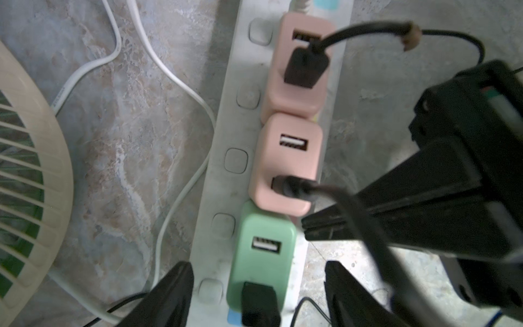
<question>Along the camera's axes (x right, y down, z forward), how many cm is the white power strip from the gripper's fingertips in x, in y, and in z? Make each value positive if it lies on that axis's positive side of the fingertips.</question>
<answer>-1.3, -7.7, 2.9</answer>
